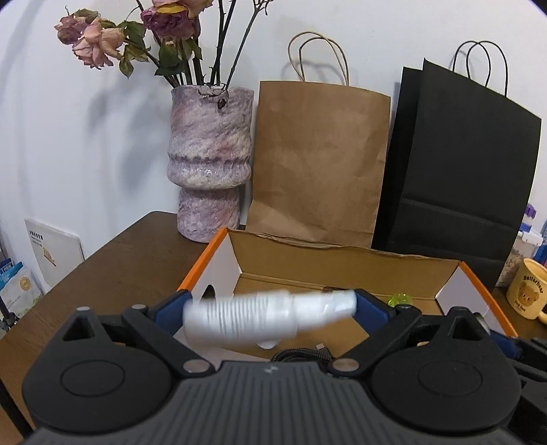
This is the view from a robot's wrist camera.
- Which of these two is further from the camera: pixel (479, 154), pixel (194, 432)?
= pixel (479, 154)
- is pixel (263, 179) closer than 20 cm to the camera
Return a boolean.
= False
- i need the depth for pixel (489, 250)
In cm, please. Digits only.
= 30.7
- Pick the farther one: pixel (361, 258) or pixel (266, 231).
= pixel (266, 231)
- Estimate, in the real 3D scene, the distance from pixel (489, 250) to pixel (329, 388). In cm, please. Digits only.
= 43.1
